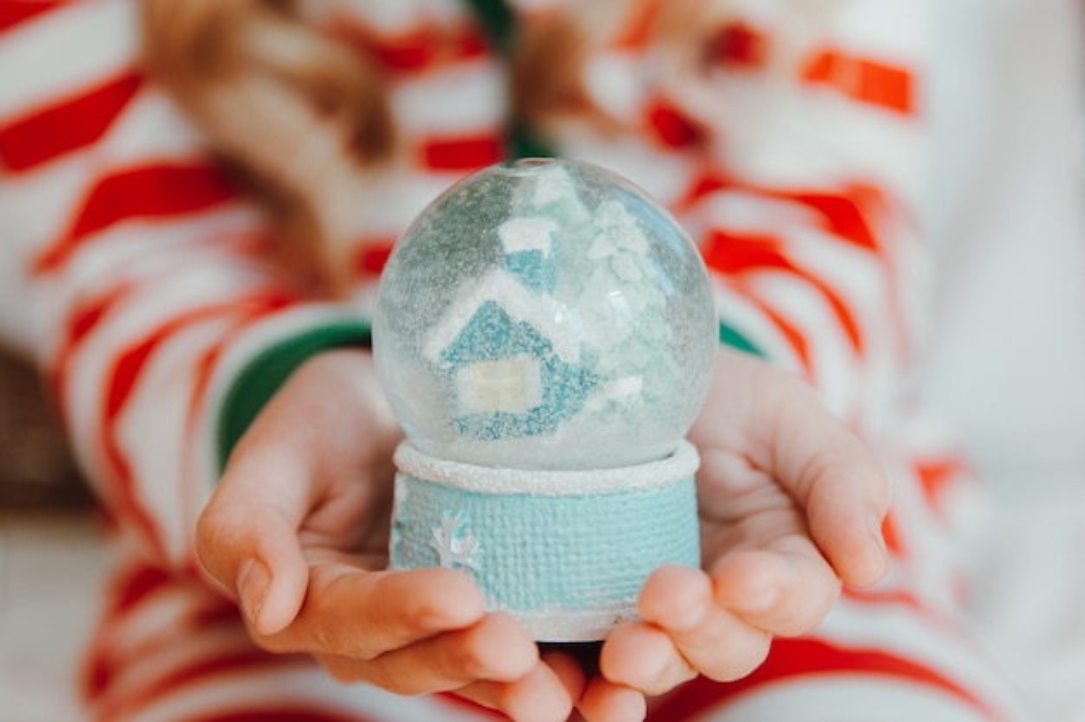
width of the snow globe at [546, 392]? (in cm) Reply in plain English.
Probably around 5.9 cm.
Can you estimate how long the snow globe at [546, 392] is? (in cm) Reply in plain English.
About 9.0 cm.
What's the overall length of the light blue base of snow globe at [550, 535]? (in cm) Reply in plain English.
About 5.7 cm, I think.
